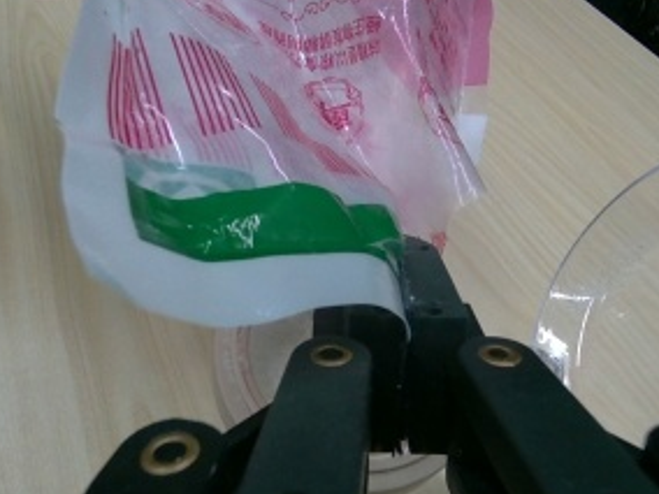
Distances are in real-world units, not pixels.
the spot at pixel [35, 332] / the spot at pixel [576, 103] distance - 41 cm
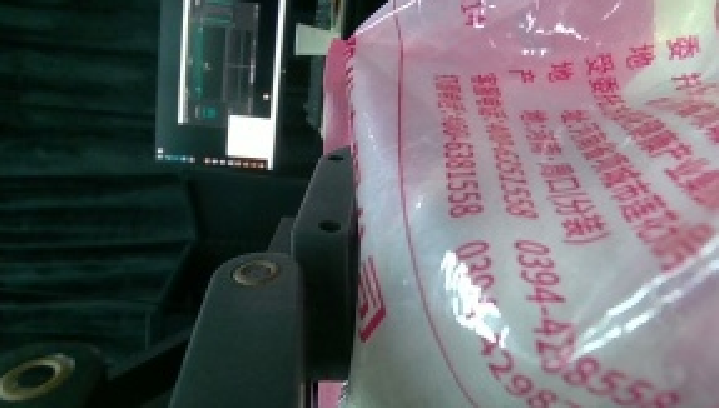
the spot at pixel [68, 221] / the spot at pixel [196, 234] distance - 46 cm
